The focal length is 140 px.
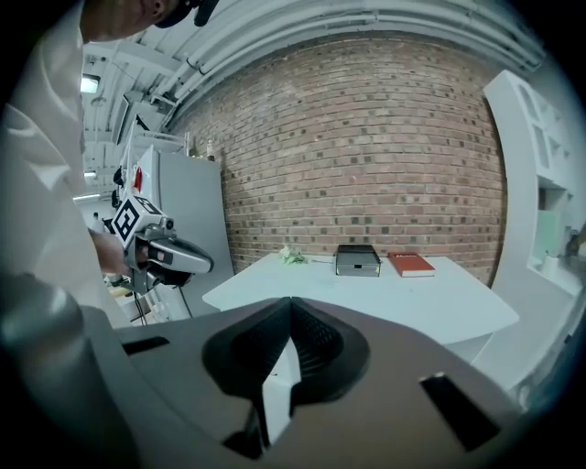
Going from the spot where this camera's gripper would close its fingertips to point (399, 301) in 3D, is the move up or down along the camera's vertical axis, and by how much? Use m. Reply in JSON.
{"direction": "down", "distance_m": 0.189}

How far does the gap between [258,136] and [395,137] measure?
3.009ft

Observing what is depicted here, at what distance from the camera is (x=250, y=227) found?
3.547 feet

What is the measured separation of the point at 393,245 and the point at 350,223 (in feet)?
0.983

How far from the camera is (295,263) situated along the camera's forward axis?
810 millimetres

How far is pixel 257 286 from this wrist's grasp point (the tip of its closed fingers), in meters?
0.545

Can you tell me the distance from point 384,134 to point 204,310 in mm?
1671

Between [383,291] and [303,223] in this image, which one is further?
[303,223]

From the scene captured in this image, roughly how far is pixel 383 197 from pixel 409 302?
57.0 centimetres

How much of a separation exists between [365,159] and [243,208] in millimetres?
938

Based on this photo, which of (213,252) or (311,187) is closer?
(311,187)

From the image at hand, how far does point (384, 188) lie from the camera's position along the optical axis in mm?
687

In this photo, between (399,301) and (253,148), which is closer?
(399,301)

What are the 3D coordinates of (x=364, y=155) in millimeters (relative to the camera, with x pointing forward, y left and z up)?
(687, -411, 445)

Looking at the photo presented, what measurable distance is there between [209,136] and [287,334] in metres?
1.649

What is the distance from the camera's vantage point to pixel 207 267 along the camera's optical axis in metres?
0.183

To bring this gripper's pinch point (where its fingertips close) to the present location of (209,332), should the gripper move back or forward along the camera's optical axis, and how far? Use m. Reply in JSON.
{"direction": "back", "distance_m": 0.059}

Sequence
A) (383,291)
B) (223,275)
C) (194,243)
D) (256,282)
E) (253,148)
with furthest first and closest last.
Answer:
1. (223,275)
2. (253,148)
3. (194,243)
4. (256,282)
5. (383,291)

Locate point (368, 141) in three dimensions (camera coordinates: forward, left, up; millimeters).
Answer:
(660, -433, 526)

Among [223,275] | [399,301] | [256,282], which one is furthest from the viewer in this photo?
[223,275]

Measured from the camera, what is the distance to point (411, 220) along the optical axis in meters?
0.660

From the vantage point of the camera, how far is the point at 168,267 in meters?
0.161

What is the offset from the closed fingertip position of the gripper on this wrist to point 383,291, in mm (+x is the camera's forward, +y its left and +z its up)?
(346, -350, -176)

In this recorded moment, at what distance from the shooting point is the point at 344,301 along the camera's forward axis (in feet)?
1.443

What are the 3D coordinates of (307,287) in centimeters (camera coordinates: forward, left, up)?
(55.8, -5.6, -23.3)

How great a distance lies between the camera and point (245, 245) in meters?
1.138

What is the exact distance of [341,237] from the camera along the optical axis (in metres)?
0.836
